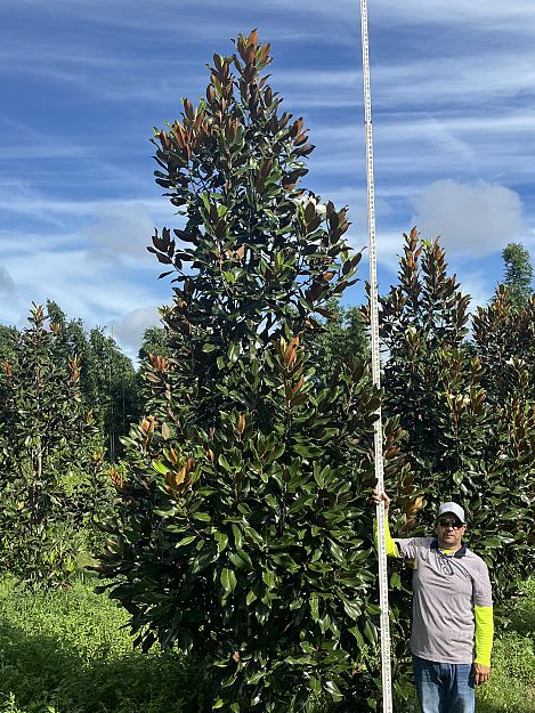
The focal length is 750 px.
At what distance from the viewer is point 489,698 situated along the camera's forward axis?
6.49m

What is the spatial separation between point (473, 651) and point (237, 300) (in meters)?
2.97

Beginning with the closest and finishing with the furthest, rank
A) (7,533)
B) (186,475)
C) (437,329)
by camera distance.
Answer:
1. (186,475)
2. (437,329)
3. (7,533)

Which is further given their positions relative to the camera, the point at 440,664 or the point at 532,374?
the point at 532,374

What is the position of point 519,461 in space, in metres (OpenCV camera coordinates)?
(2.69, 1.12, 7.84)

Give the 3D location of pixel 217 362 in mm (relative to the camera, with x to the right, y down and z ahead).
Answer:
(-372, 43, 5586)

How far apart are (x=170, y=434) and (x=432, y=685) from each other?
98.6 inches

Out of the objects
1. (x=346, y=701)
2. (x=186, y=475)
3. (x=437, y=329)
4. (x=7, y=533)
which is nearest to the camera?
(x=186, y=475)

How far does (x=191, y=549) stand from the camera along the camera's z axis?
4866 millimetres

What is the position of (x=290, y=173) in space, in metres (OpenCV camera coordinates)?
(0.19, -1.46, 6.01)

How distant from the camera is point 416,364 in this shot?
775cm

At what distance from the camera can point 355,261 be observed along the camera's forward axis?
5830 millimetres

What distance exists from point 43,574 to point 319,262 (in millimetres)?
7907

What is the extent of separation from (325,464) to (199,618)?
4.42 feet

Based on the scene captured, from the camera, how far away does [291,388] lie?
16.3 feet

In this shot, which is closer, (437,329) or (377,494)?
(377,494)

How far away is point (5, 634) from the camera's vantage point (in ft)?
26.1

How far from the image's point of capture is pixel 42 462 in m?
12.1

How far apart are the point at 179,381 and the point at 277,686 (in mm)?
2447

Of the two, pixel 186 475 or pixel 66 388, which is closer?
pixel 186 475

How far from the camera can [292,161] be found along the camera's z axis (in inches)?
238

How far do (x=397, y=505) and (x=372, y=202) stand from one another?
7.26 feet

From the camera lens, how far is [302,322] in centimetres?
587
